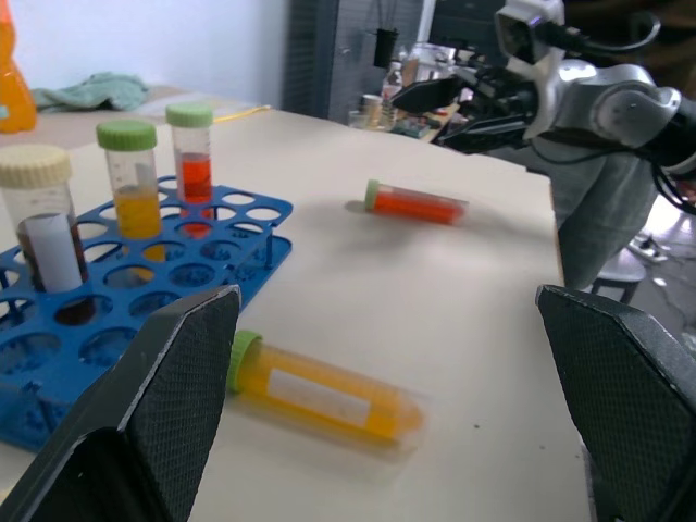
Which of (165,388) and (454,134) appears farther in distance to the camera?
(454,134)

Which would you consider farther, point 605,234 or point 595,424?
point 605,234

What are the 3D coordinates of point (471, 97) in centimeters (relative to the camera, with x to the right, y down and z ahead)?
(11.6, -15.7, 40.6)

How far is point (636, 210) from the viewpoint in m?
0.843

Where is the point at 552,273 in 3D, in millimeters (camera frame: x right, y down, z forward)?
(201, 11, 423)

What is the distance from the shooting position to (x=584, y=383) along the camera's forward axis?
8.0 cm

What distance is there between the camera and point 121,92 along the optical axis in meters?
0.726

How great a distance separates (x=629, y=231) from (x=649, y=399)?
37.87 inches

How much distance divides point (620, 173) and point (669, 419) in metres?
0.909

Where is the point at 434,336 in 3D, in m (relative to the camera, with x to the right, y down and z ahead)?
(0.062, 0.054, 0.313)

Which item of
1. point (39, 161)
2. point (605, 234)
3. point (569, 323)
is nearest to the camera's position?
point (569, 323)

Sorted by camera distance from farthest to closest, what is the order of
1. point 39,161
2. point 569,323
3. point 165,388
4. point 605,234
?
point 605,234 → point 39,161 → point 569,323 → point 165,388

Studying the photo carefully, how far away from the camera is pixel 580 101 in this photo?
39.4 cm

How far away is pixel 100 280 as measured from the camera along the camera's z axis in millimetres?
249

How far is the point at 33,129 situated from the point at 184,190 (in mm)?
418

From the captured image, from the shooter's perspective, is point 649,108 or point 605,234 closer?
point 649,108

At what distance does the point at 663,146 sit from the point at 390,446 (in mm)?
386

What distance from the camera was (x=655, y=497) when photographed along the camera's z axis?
62 mm

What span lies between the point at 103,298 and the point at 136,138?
99mm

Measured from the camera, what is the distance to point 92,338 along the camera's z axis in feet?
0.701

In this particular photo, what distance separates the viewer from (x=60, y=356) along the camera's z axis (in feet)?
0.649

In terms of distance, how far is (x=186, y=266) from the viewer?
0.905ft
